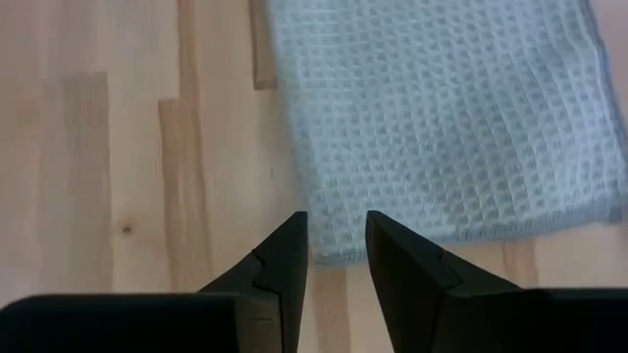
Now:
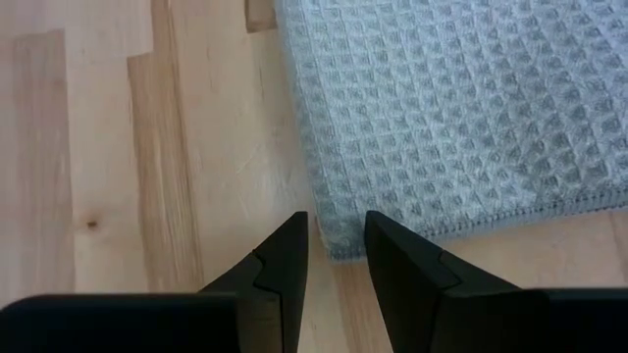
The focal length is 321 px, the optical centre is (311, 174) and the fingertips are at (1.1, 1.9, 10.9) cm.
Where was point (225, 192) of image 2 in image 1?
[232, 210]
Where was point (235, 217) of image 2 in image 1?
[240, 229]
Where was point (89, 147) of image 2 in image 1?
[126, 168]
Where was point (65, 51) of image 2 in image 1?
[107, 91]
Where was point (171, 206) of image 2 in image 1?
[190, 217]
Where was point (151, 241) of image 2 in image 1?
[173, 244]
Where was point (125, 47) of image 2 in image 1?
[157, 91]
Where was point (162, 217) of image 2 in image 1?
[183, 225]
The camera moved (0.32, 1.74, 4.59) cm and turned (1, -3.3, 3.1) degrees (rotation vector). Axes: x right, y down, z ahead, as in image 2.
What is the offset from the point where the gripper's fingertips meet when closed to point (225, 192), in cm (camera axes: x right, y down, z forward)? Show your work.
In image 1: (232, 210)
Lens distortion: small
With the camera's turn undone = (232, 210) rotated by (-1, 3.3, -3.1) degrees = (253, 219)
Disparity in x = 253 - 225 = 28 px
Pixels from centre = 253 - 311 = -58 px
Depth = (focal length * move right - pixels from centre * move ahead) / disparity = (321 * 0.32 - (-58) * 4.59) / 28 = (102.72 - (-266.22)) / 28 = 368.94 / 28 = 13.2 cm
Right of the camera = (x - centre x) * depth / focal length = (225 - 311) * 13.2 / 321 = -3.5 cm
Down from the camera = (y - centre y) * depth / focal length = (192 - 174) * 13.2 / 321 = 0.7 cm
From the fingertips = (right, down, depth) - fingertips = (-3.5, 0.7, 13.2) - (1.1, 1.9, 10.9) = (-4.6, -1.2, 2.3) cm
Between the fingers? no
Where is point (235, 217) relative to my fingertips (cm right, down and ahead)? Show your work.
In image 1: (240, 229)
Lens distortion: small
With the camera's turn undone = (240, 229) rotated by (-1, 3.3, -3.1) degrees = (262, 237)
Disparity in x = 262 - 235 = 27 px
Pixels from centre = 262 - 311 = -49 px
Depth = (focal length * move right - pixels from centre * move ahead) / disparity = (321 * 0.32 - (-49) * 4.59) / 27 = (102.72 - (-224.91)) / 27 = 327.63 / 27 = 12.1 cm
Right of the camera = (x - centre x) * depth / focal length = (235 - 311) * 12.1 / 321 = -2.9 cm
Down from the camera = (y - centre y) * depth / focal length = (217 - 174) * 12.1 / 321 = 1.6 cm
From the fingertips = (right, down, depth) - fingertips = (-2.9, 1.6, 12.1) - (1.1, 1.9, 10.9) = (-4.0, -0.3, 1.2) cm
Between the fingers? maybe
